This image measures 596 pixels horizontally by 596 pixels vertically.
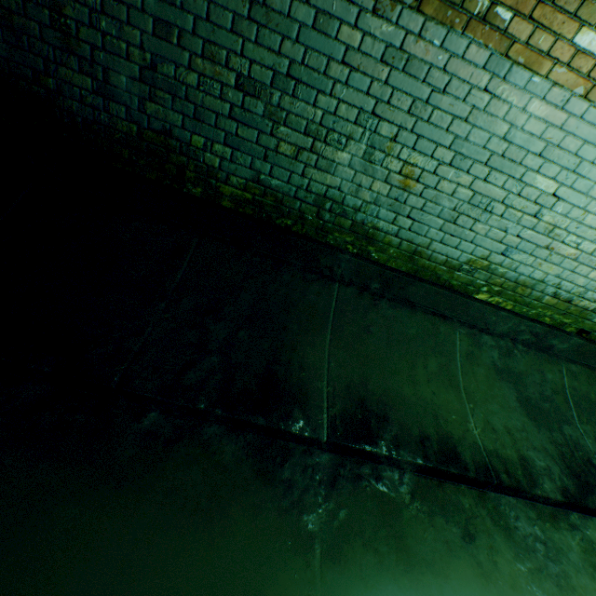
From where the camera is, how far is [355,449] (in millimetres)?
1869

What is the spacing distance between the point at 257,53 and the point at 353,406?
2426 mm

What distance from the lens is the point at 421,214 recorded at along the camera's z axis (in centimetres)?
247

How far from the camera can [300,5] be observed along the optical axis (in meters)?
1.78

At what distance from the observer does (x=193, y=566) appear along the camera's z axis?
1.28m

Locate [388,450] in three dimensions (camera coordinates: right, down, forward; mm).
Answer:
(586, 982, 1922)

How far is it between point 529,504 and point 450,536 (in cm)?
85

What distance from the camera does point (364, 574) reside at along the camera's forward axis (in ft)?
4.82

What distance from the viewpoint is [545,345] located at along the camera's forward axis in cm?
308

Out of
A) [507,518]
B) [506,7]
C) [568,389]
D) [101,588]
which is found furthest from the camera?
[568,389]

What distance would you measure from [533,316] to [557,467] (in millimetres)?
1378

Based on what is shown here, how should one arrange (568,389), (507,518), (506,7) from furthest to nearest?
(568,389) > (507,518) > (506,7)

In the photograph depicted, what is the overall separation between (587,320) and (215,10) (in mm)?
4121

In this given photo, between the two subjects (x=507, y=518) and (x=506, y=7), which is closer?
(x=506, y=7)

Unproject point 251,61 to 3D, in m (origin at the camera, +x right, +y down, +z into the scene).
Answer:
(-0.30, -1.54, 1.95)

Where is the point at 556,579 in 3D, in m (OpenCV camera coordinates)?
(1.54, 1.68, 1.78)

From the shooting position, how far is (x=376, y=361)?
2438 mm

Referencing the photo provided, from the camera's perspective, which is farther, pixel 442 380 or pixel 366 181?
pixel 442 380

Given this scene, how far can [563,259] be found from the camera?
104 inches

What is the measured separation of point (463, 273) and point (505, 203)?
66 centimetres

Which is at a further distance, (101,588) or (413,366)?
(413,366)

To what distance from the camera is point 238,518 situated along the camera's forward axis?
147 centimetres

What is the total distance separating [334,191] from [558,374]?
2870mm
